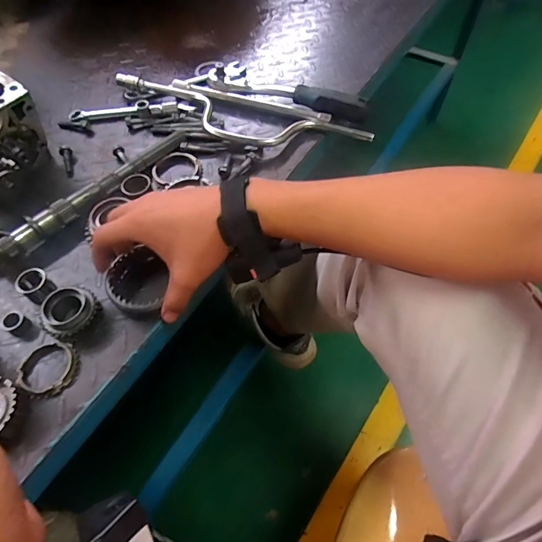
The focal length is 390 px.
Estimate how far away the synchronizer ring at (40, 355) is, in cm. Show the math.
Edge pixels: (17, 370), (77, 369)
Physical size ~ 5.8 cm
Size in pixels = sqrt((77 - 17)**2 + (370 - 369)**2) = 60 px
Distance = focal length * physical size / size in pixels = 390 * 5.8 / 60 = 37.7 cm
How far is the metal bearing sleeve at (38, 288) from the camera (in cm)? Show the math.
Edge pixels: (20, 273), (45, 298)
Physical size ~ 3.8 cm
Size in pixels = sqrt((45 - 20)**2 + (298 - 273)**2) = 35 px
Distance = focal length * physical size / size in pixels = 390 * 3.8 / 35 = 42.3 cm
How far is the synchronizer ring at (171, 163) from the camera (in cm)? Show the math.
Edge pixels: (151, 174), (199, 161)
Physical size ~ 6.6 cm
Size in pixels = sqrt((199 - 151)**2 + (174 - 161)**2) = 50 px
Distance = focal length * physical size / size in pixels = 390 * 6.6 / 50 = 51.5 cm
